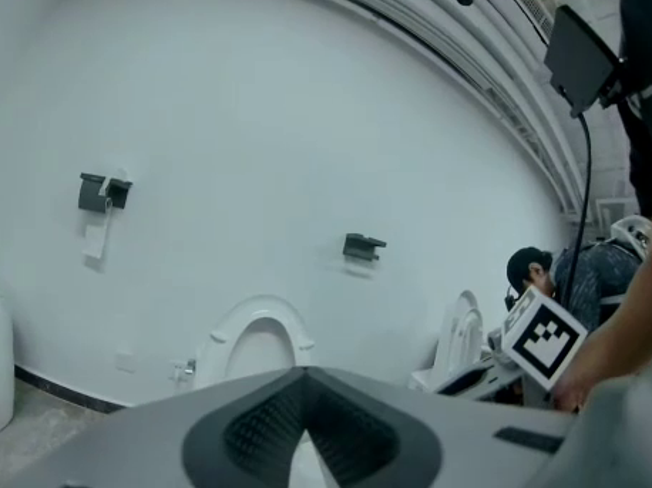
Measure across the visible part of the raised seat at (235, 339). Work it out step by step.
Real size ≈ 30.3 cm
Edge pixels: (199, 348), (303, 325)
Size in pixels = √((303 - 199)² + (348 - 325)²) = 107 px
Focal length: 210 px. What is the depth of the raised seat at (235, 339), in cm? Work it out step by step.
Distance from the camera = focal length · real size / size in pixels = 210 · 30.3 / 107 = 59.5 cm
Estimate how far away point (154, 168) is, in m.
0.718
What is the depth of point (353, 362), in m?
1.083
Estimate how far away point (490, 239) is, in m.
1.416
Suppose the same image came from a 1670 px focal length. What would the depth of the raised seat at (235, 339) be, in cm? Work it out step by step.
Distance from the camera = focal length · real size / size in pixels = 1670 · 30.3 / 107 = 472.9 cm
